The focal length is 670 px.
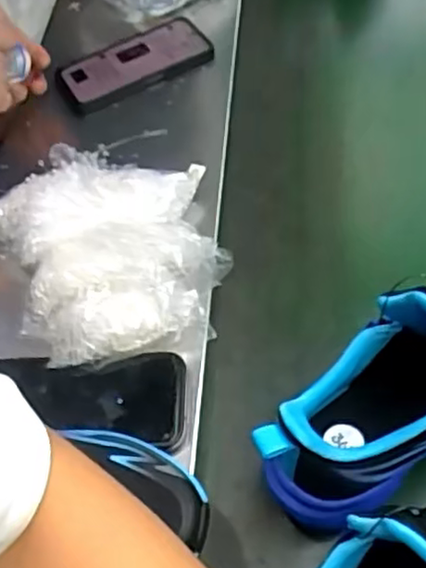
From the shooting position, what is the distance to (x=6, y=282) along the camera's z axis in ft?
2.242

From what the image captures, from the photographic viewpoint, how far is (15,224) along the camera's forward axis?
579 millimetres

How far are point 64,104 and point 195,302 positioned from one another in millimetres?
335

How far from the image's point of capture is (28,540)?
255 mm

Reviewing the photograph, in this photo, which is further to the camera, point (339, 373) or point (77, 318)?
point (77, 318)

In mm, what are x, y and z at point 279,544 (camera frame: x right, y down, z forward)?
(45, 177, 452)

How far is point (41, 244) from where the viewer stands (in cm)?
53.1

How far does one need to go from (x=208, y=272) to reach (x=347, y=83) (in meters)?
0.382

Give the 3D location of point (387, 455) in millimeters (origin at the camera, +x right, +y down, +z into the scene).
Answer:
(103, 101, 398)

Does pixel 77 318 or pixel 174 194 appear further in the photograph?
pixel 174 194

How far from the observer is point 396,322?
1.401ft

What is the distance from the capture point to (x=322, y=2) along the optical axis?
34.87 inches

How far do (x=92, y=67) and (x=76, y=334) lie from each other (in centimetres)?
37.0

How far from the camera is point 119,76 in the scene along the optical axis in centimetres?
74.9

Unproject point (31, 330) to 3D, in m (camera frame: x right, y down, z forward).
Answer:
(-0.142, 0.037, 0.519)

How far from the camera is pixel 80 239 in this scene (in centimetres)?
53.9

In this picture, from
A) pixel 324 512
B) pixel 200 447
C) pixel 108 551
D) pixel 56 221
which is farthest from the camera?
pixel 56 221

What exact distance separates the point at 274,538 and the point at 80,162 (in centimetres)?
36.4

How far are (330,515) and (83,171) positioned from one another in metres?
0.343

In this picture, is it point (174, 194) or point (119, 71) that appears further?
point (119, 71)

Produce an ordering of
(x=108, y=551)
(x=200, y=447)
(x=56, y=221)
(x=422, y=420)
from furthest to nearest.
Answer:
(x=56, y=221), (x=200, y=447), (x=422, y=420), (x=108, y=551)

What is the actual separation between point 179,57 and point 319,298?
1.086 ft

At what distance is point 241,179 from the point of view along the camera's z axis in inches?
26.90
